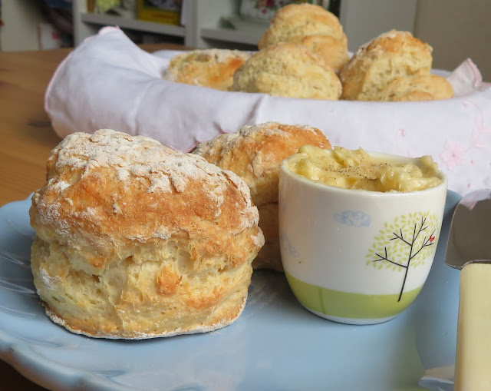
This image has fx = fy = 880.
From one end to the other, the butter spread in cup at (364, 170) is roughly 2.2 inches.
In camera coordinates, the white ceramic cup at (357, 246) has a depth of 12.0 inches.
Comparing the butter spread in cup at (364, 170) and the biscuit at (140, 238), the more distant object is the butter spread in cup.
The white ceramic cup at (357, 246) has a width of 2.4 inches.
